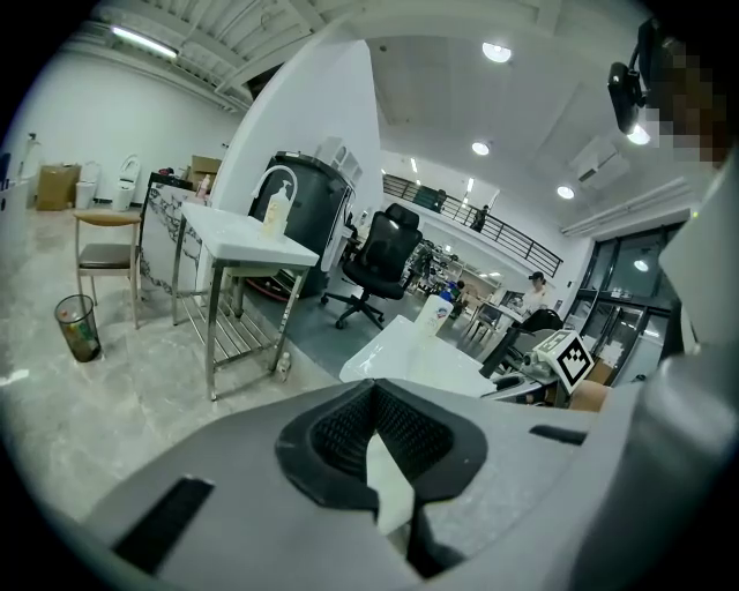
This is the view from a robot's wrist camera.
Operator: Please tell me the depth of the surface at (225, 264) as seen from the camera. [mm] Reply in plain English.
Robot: Seen from the camera, the surface at (225, 264) lies at a depth of 452 mm.
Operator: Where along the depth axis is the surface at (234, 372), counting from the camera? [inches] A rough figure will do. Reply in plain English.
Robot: The distance from the camera to the surface at (234, 372) is 33 in.
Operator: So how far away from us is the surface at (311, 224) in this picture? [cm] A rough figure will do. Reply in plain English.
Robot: Measured from the camera, the surface at (311, 224) is 115 cm away.
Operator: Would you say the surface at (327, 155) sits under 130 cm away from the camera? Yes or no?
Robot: no
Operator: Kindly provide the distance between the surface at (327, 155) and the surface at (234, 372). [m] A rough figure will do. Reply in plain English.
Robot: Going straight from the surface at (327, 155) to the surface at (234, 372) covers 2.84 m.
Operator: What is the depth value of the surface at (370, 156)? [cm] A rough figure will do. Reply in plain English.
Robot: The surface at (370, 156) is at a depth of 308 cm.
